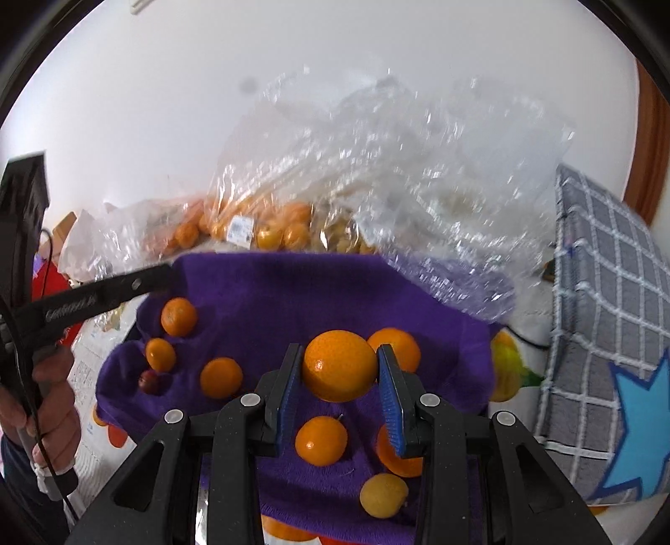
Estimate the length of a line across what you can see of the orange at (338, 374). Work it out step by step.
Actual size: about 3.2 cm
Edges: (334, 402), (346, 331)
Size in the image = sqrt((346 - 334)^2 + (402 - 331)^2) = 72 px
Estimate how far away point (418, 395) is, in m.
0.082
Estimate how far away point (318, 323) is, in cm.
22.2
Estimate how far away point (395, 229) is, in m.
0.224
